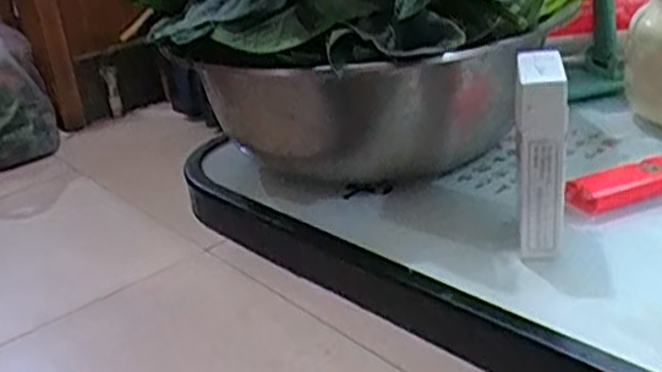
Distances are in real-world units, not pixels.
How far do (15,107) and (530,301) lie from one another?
1775 mm

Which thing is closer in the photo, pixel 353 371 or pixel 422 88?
pixel 422 88

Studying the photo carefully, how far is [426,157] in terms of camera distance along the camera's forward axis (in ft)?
1.66

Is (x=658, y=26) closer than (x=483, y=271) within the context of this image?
No

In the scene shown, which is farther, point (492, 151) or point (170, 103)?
point (170, 103)

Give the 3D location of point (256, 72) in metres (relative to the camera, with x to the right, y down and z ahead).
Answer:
(-0.045, -0.068, 0.456)

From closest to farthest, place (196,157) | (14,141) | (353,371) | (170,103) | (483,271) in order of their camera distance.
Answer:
(483,271) → (196,157) → (353,371) → (14,141) → (170,103)

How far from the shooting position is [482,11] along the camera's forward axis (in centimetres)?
44.0

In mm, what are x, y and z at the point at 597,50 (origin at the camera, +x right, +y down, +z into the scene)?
(226, -115, 657)

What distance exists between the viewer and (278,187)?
518 millimetres

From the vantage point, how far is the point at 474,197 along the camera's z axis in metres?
0.49

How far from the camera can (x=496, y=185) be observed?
50.6cm

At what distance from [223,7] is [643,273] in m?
0.27

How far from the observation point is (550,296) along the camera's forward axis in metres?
0.38

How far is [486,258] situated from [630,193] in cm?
10.5

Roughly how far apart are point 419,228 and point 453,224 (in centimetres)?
2.1

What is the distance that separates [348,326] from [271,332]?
11.8cm

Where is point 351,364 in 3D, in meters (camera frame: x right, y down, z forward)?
(0.030, 0.255, 1.095)

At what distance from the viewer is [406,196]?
0.51 m

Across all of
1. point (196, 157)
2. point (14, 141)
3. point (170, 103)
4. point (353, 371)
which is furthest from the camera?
point (170, 103)

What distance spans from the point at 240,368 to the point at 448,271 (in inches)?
30.26

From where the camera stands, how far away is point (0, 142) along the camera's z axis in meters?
2.00

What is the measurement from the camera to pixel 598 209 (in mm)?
446
